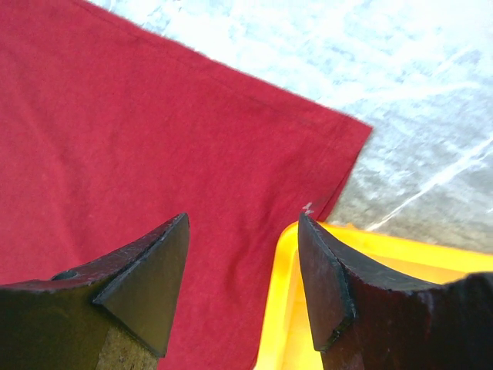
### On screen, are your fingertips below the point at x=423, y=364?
no

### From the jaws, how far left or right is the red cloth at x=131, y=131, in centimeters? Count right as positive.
-10

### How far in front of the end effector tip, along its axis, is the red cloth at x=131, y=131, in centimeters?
12

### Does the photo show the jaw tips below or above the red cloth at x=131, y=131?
below

